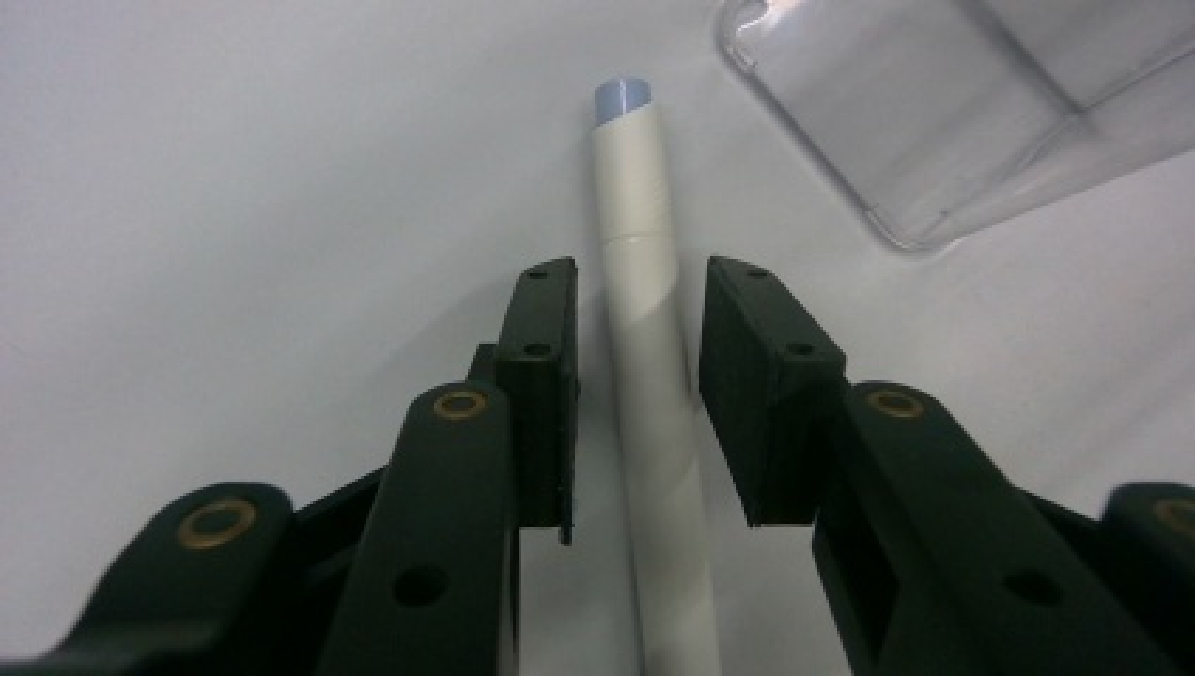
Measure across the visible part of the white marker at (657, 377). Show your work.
Actual size ≈ 1.1 cm
Opposite edges: (616, 382), (686, 375)
Apparent size = √((686 − 616)² + (382 − 375)²) = 70 px
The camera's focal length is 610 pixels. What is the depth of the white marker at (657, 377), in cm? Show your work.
Depth = focal length × actual size ÷ apparent size = 610 × 1.1 ÷ 70 = 9.6 cm
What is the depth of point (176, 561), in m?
0.052
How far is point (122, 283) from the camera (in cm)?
12.0
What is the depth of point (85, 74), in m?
0.123
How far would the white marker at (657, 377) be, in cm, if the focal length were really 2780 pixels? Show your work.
Depth = focal length × actual size ÷ apparent size = 2780 × 1.1 ÷ 70 = 43.7 cm
